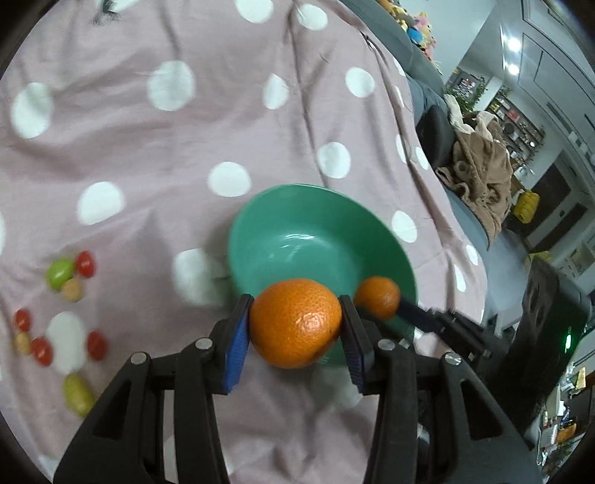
If I'm looking through this camera, how far away is pixel (265, 204)?
23.9 cm
Give the depth of pixel (263, 149) relative to the camera.
36.9 cm
When you look at this photo, can you tell me which of the two, pixel (348, 91) or pixel (398, 255), is positioned farther away from the camera that took it?
Pixel (348, 91)
Please tell me whether pixel (335, 283) or pixel (361, 335) is farther from the camera.
Pixel (335, 283)
